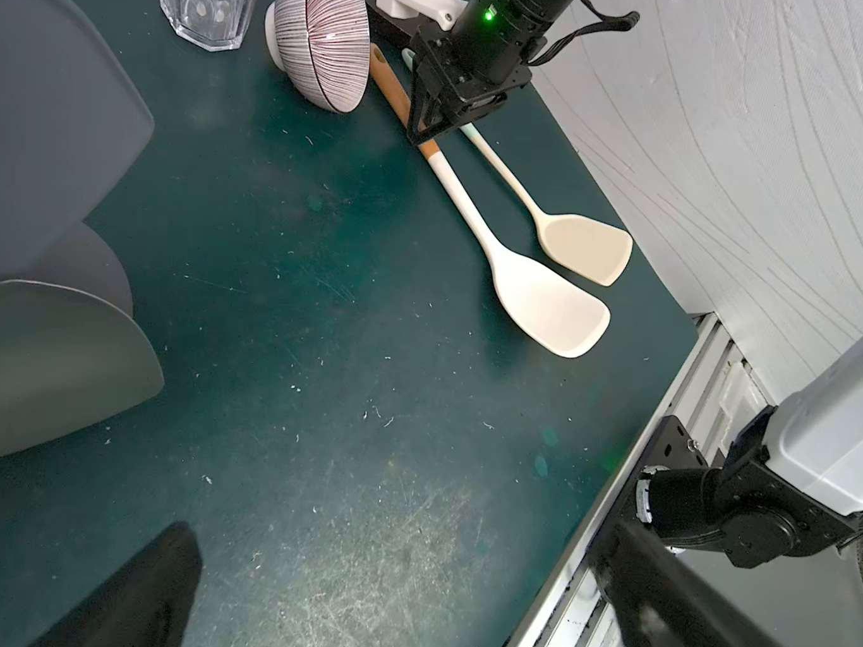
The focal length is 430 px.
| end effector aim correction toward the wooden handle at (390, 84) | Left: 12 mm / up: 84 mm |
| the mint-handled cream spatula at (585, 248) horizontal offset from tool tip | Right: 187 mm |
| forward distance from the jaw tips along the tool axis to the mint-handled cream spatula at (585, 248) | 354 mm |
| approach-axis distance from fingertips to the wooden handle at (390, 84) | 387 mm |
